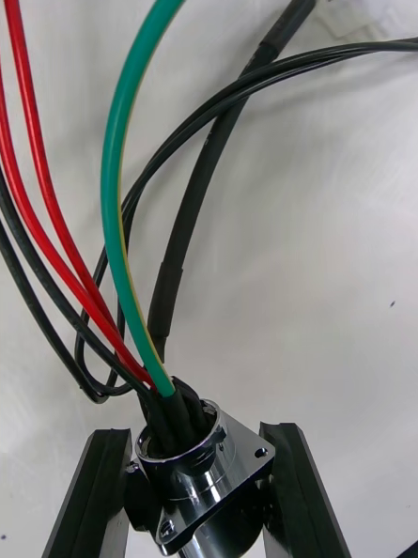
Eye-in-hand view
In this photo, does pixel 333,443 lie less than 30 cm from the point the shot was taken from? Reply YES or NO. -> YES
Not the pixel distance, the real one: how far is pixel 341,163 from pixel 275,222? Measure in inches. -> 1.2 in
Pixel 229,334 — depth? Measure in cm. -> About 13.5 cm.
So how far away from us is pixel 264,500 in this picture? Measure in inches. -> Estimated at 3.4 in.
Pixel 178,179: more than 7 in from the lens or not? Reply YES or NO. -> NO
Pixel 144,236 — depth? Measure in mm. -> Its depth is about 112 mm.
